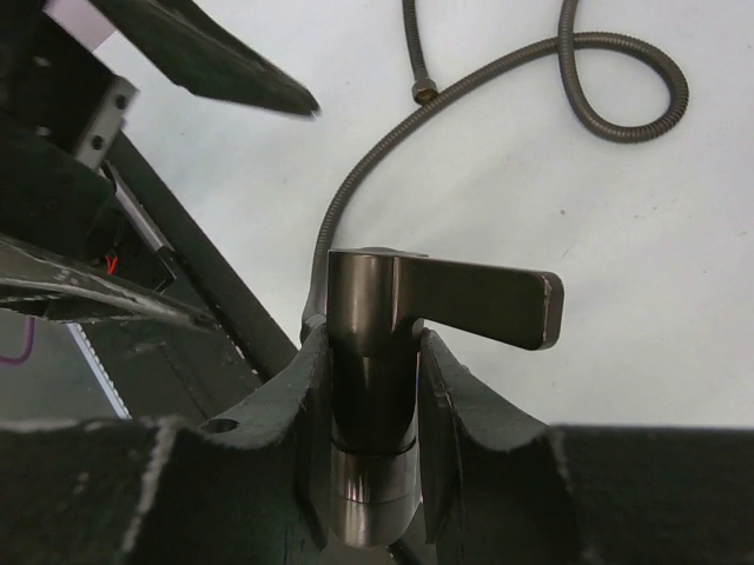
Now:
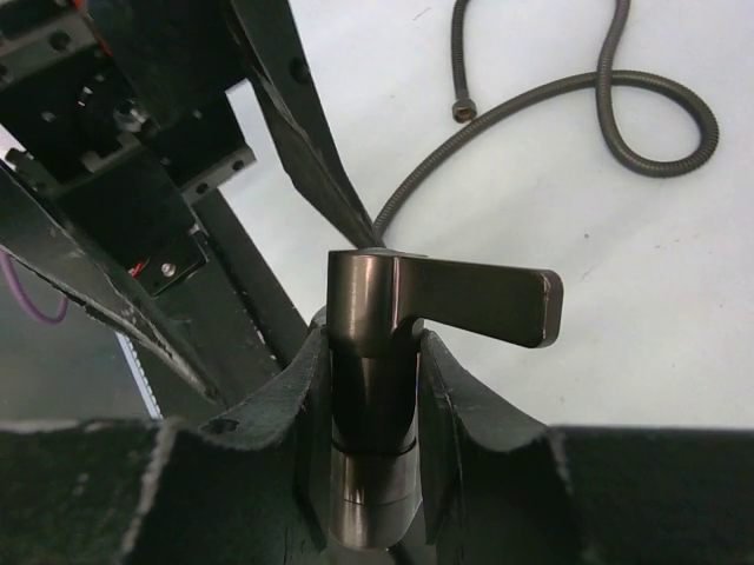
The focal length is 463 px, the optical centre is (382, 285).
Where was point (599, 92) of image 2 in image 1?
[562, 58]
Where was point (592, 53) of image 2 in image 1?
[551, 16]
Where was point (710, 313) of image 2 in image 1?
[695, 280]
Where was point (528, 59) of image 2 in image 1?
[486, 29]
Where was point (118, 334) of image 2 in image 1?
[91, 361]
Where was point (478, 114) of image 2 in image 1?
[439, 92]
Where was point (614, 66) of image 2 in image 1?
[575, 28]
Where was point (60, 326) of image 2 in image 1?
[28, 363]
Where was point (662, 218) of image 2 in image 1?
[638, 185]
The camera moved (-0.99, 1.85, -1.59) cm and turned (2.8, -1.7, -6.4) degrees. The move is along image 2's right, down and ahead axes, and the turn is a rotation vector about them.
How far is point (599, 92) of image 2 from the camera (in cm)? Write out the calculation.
In image 1: (562, 58)
Lens distortion: small
With the camera's turn undone = (562, 58) rotated by (-2.8, 1.7, 6.4) degrees = (597, 105)
Parallax in y = 105 - 92 = 13 px
Pixels from centre = 105 - 285 = -180 px
Depth = (focal length · move down - pixels from centre · move ahead) / parallax = (463 · 1.85 - (-180) · (-1.59)) / 13 = (856.55 - 286.2) / 13 = 570.35 / 13 = 43.9 cm
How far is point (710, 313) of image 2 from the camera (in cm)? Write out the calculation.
In image 1: (695, 280)
Lens distortion: small
With the camera's turn undone = (695, 280) rotated by (-2.8, 1.7, 6.4) degrees = (714, 339)
Parallax in y = 339 - 313 = 26 px
Pixels from centre = 339 - 285 = 54 px
Depth = (focal length · move down - pixels from centre · move ahead) / parallax = (463 · 1.85 - 54 · (-1.59)) / 26 = (856.55 - (-85.86)) / 26 = 942.41 / 26 = 36.2 cm
